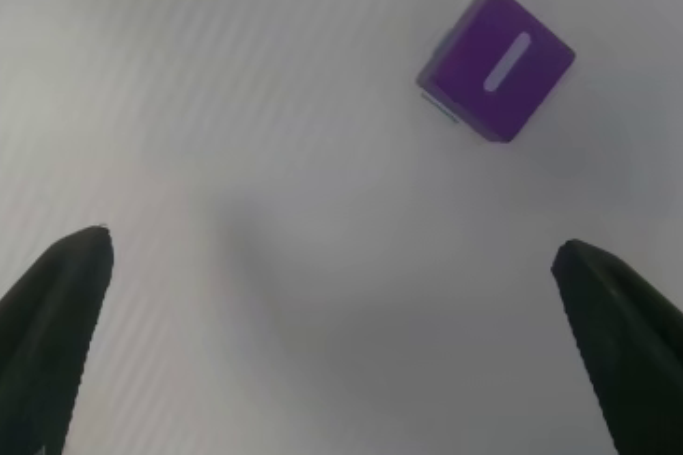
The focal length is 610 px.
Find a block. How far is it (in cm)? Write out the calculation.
Position in the image: (499, 66)
Edges: (450, 32), (542, 102)
Apparent size = sqrt((542 - 450)^2 + (102 - 32)^2) = 116 px
Real size ≈ 3.1 cm
Distance from the camera = focal length * real size / apparent size = 610 * 3.1 / 116 = 16.3 cm
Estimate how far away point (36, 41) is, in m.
0.162
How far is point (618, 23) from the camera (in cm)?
17.1
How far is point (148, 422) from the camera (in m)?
0.190
